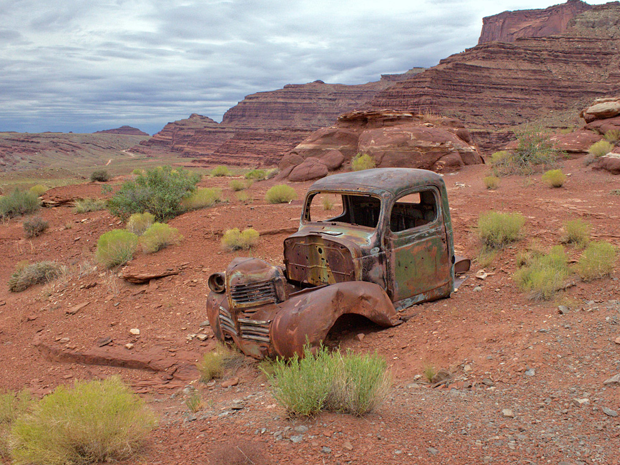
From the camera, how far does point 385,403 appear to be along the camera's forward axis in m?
3.34

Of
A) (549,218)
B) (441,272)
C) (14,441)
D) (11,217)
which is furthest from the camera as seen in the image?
(11,217)

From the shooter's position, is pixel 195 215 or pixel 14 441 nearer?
pixel 14 441

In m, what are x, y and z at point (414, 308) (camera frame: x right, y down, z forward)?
(1.33, 0.96, 5.46)

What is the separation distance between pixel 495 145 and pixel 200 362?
50.3 metres

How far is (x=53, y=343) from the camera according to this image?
21.0 ft

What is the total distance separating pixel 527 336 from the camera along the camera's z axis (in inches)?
169

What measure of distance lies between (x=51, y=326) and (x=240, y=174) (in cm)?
2994

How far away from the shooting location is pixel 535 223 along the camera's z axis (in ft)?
28.9

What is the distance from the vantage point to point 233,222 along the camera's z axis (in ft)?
35.4

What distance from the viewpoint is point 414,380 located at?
13.1 feet

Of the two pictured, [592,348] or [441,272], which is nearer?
[592,348]

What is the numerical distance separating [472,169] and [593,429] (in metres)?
18.1

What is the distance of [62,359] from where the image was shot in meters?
5.96

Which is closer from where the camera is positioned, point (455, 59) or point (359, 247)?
point (359, 247)

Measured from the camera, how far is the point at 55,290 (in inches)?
336

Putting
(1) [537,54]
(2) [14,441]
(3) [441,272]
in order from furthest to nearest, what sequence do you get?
(1) [537,54], (3) [441,272], (2) [14,441]

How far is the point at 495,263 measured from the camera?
23.6ft

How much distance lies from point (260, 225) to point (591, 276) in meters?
6.88

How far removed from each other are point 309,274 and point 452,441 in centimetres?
289

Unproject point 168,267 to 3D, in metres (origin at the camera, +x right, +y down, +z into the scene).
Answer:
(-2.67, 0.67, 8.30)

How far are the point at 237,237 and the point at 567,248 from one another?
20.0 feet

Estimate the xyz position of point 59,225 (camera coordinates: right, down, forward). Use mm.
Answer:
(-8110, -233, 14282)
